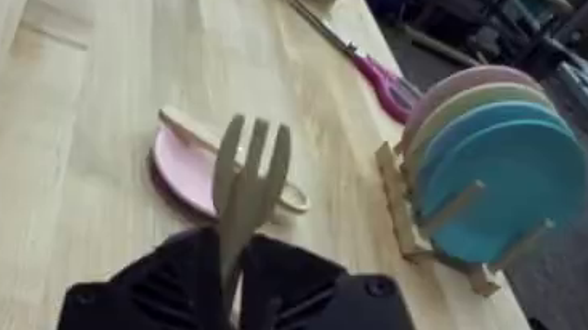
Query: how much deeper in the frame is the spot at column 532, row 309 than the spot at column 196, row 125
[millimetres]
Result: About 2046 mm
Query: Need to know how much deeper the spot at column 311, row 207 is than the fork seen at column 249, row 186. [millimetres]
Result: About 208 mm
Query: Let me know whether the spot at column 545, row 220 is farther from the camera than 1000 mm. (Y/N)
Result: N
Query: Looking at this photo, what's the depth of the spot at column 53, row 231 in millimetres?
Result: About 265 mm
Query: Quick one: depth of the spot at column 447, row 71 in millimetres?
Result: About 4077 mm
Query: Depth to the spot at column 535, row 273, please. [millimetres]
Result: About 2653 mm
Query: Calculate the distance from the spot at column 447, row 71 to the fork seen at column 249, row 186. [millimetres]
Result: About 4061 mm
